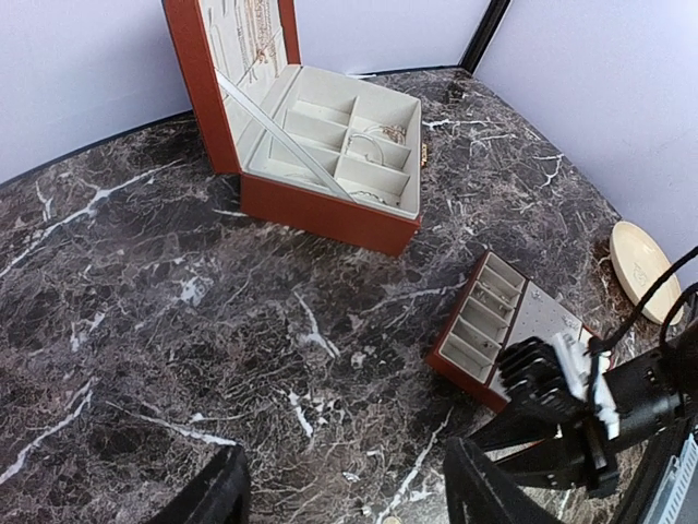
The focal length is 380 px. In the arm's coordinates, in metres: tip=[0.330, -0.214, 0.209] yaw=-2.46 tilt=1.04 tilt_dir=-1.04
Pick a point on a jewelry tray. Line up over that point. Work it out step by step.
Jewelry tray: pixel (503, 310)
Going straight down, the gripper lands at: (282, 478)
Gap right in the image ≈ 0.217 m
Gap up in the image ≈ 0.159 m
Image right, in the arm's axes = (cos(yaw), sin(yaw)) = (cos(-2.46), sin(-2.46)) = (-0.777, -0.630)
Image up, in the arm's axes = (-sin(yaw), cos(yaw)) = (0.630, -0.777)
Move = gap right × image right + gap up × image up = 0.217 × (-0.777, -0.630) + 0.159 × (0.630, -0.777) = (-0.068, -0.260) m
New position = tip + move = (0.330, -0.214) + (-0.068, -0.260) = (0.262, -0.474) m
Length of the move = √((-0.068)² + (-0.260)²) = 0.269 m
Already lined up (within 0.02 m)? 0.269 ≥ 0.02, so no
